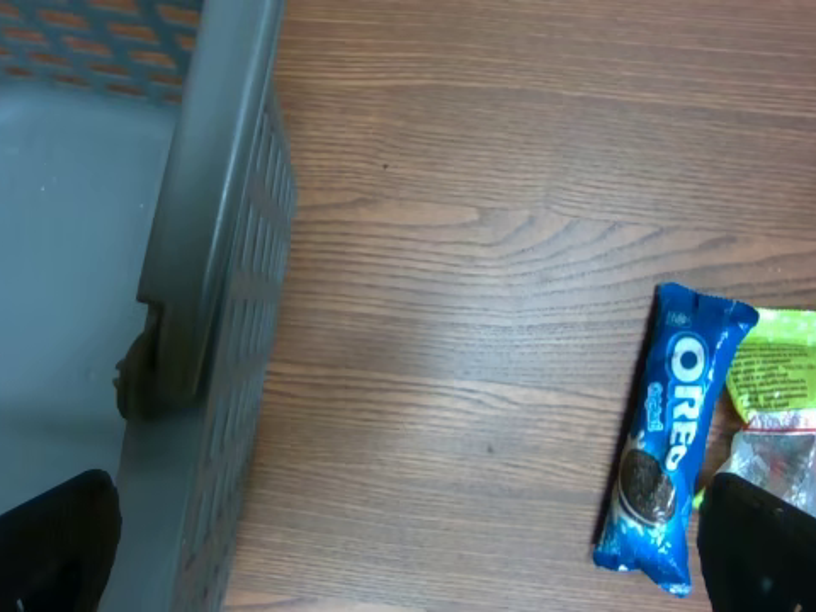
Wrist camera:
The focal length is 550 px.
<question>Is the basket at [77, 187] leftward or rightward of the gripper?</question>
<answer>left</answer>
<question>what sideways move puts the gripper in line with the Oreo pack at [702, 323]? Report lengths in cm.</question>
<answer>right by 19.9 cm</answer>
<question>Distance the end effector must still advance to draw even with the basket? Report lengths in cm.</question>
<answer>approximately 30.8 cm</answer>
